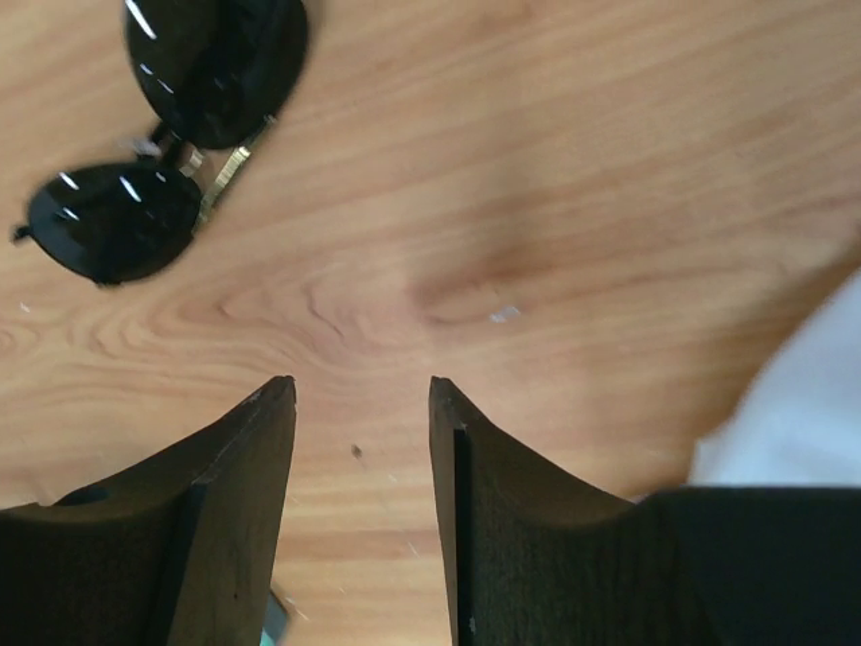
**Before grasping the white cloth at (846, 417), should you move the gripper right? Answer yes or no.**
Yes.

